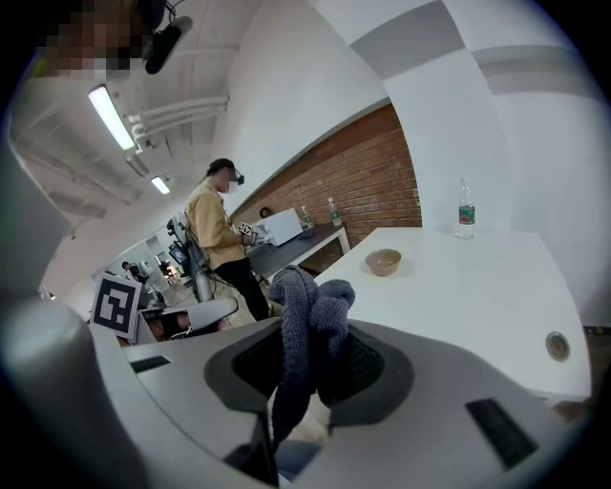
> So how far is the spot at pixel <196, 145> from the spot at pixel <435, 306>? (Unit: mm)
4138 mm
> which one closer to camera, the spot at pixel <280, 166> or the spot at pixel <196, 145>?
The spot at pixel <280, 166>
> quick q: the spot at pixel <347, 148> under 1300 mm from the cam? Reply YES or NO.
YES
> What's the range from the camera to the spot at pixel <296, 354>? (Unit: mm)
70 mm
> What distance separates the spot at pixel <391, 122> from the camera? (Unit: mm)
573 mm
> Estimate depth: the spot at pixel <435, 306>. (Unit: mm)
247 mm
> What's the as-the-crow-flies distance from the spot at pixel <337, 139> to the spot at pixel <296, 354>? (Unit: mm)
1132 mm
> How much is the distance from the spot at pixel <280, 166> to the spot at pixel <391, 122>? (Unit: mm)
975 mm
